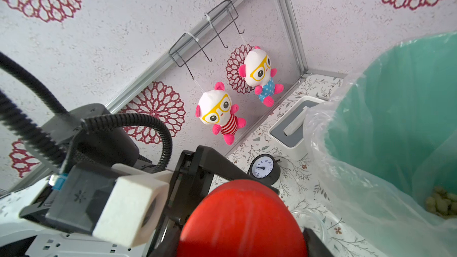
Operator: Horizontally speaking, is the mint-green bin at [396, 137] right of the tool tip?
Robot: Yes
Operator: Would the hand remain short of the mint-green bin following a 280 mm forward move along its axis?
Robot: No
